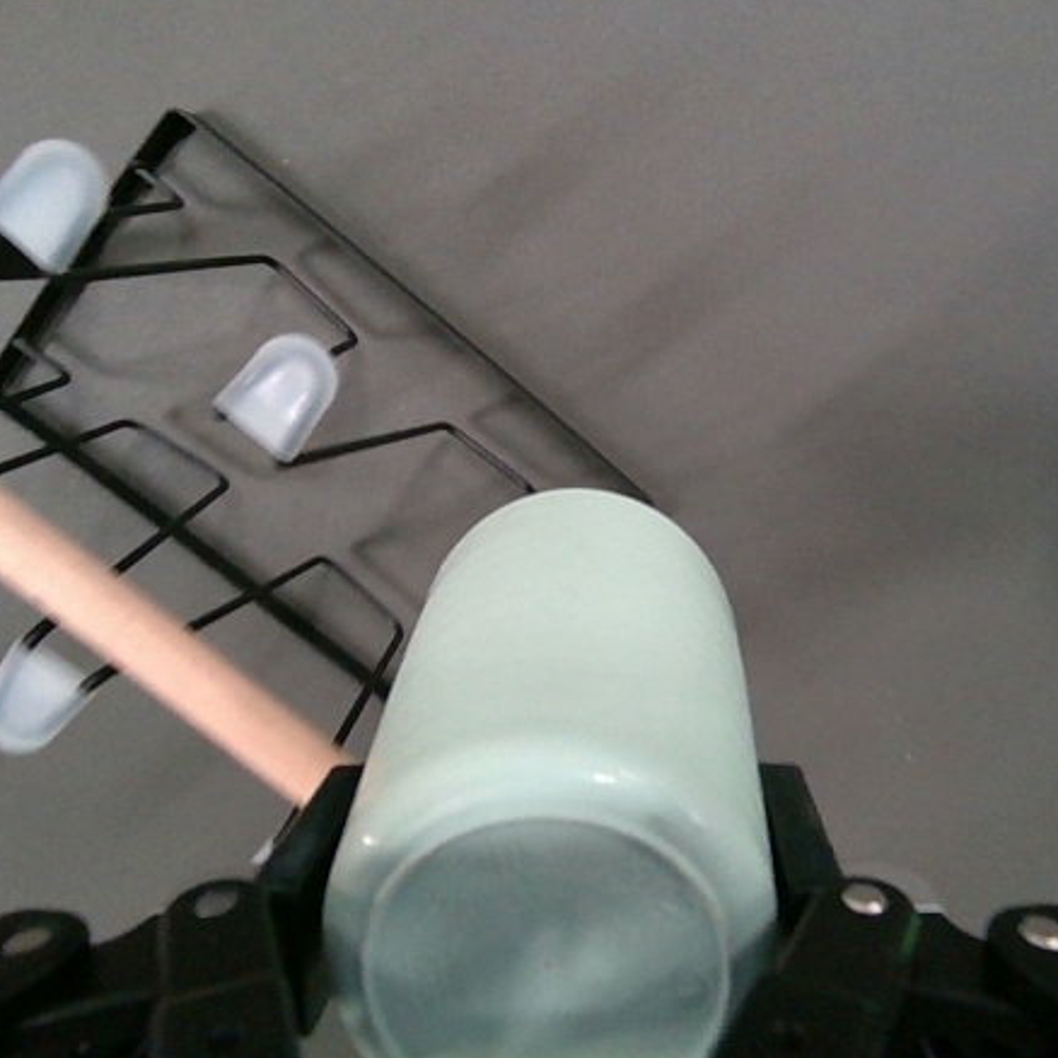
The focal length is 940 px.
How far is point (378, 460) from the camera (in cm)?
36.1
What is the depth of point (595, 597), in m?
0.15
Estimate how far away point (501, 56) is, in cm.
32.9
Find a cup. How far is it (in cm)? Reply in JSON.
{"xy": [549, 887], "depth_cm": 11.3}
